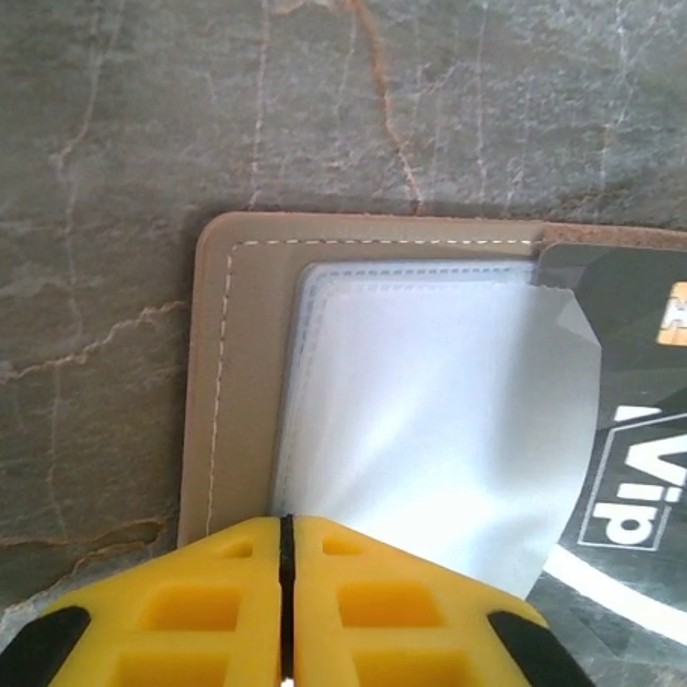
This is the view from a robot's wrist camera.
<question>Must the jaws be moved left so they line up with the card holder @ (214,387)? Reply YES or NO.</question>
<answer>YES</answer>
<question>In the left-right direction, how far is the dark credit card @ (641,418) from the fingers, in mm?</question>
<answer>61 mm to the right</answer>
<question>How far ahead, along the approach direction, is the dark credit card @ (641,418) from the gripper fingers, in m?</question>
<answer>approximately 0.016 m</answer>
